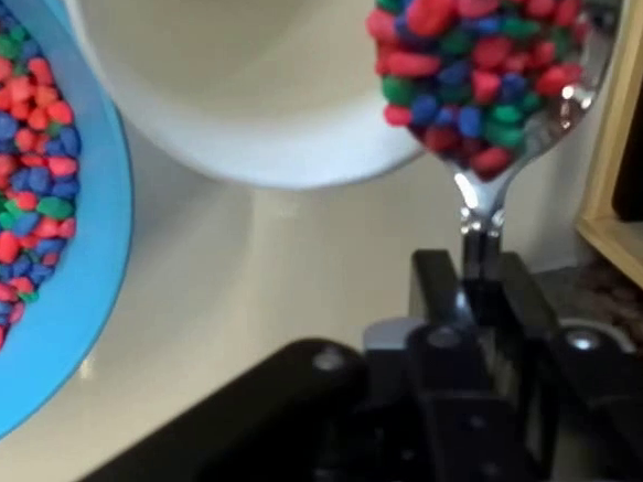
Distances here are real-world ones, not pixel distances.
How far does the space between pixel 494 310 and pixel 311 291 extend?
165mm

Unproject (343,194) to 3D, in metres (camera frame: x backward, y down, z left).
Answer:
(-0.300, -0.017, -0.008)

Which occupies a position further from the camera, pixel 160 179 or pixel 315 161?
pixel 160 179

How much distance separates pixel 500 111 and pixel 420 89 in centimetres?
1.6

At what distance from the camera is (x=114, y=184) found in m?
0.203

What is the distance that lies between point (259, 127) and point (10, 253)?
0.095 m

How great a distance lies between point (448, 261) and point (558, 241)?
7.41 inches

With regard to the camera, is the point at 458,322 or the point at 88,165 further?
the point at 88,165

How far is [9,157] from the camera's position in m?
0.212

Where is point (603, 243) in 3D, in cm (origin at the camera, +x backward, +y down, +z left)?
(-31.1, 0.1, -10.8)

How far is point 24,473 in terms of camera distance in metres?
0.322

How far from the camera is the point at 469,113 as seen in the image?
149 mm

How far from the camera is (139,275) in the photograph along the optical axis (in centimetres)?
29.1

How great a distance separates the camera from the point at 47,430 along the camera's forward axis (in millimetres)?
314

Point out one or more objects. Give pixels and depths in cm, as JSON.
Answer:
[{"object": "metal spoon", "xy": [481, 201], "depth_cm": 15.8}, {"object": "cup", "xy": [239, 146], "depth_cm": 15.7}]

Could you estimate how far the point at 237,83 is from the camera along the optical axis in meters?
0.191

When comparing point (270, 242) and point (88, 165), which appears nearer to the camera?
point (88, 165)

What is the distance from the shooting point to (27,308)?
0.769 feet
